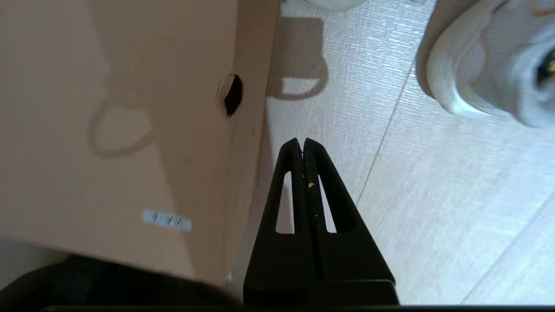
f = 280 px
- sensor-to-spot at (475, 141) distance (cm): 30.0
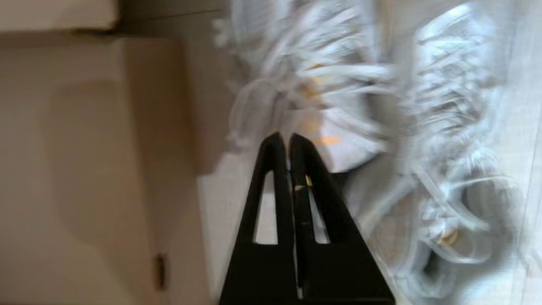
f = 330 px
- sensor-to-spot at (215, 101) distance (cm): 28.2
